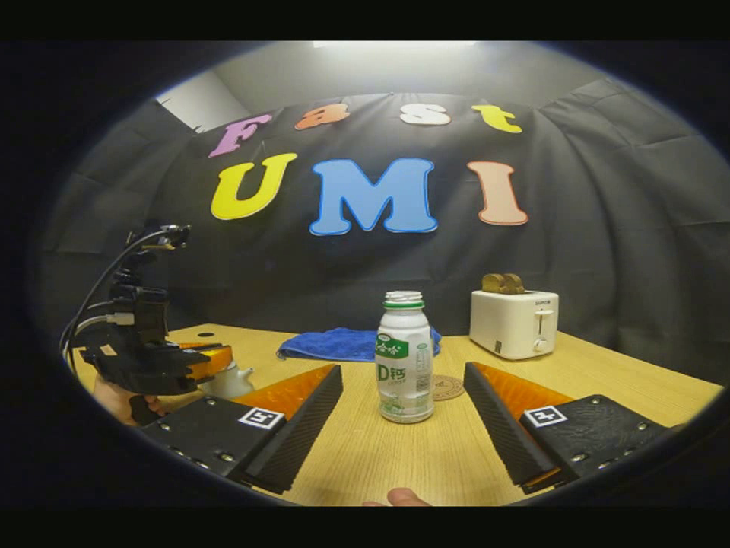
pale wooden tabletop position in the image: 372,457
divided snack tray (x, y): Not in the image
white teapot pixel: 229,380
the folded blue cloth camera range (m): 0.495
